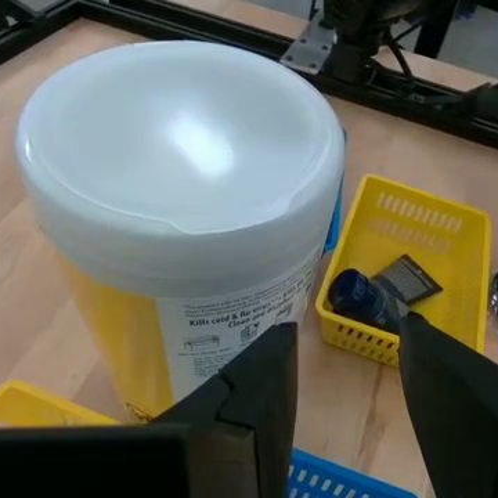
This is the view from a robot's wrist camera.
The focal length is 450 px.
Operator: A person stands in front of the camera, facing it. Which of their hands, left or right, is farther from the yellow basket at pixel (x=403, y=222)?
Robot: right
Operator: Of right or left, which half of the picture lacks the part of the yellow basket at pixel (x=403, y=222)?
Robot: left
